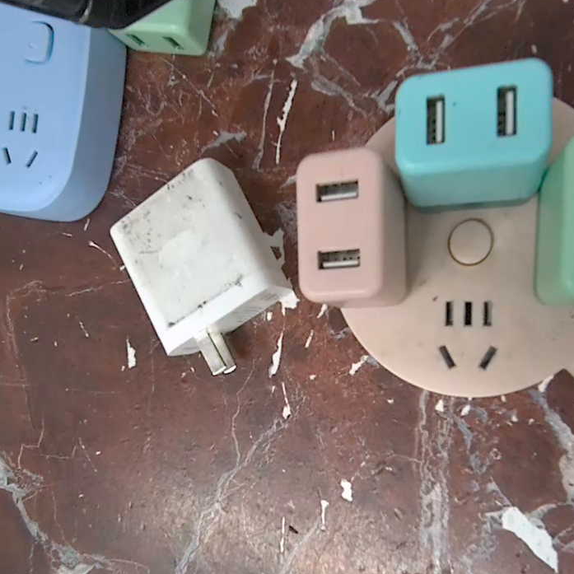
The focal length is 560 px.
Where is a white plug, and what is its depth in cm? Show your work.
Position in the image: (203, 267)
Edge pixels: (142, 301), (267, 239)
Apparent size = √((267 - 142)² + (301 - 239)²) = 140 px
Real size ≈ 5.6 cm
Depth = focal length · real size / apparent size = 560 · 5.6 / 140 = 22.4 cm
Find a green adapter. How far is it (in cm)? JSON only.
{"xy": [175, 30], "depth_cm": 22.9}
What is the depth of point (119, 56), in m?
0.254
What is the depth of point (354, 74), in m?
0.230
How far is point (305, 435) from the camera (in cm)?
24.4
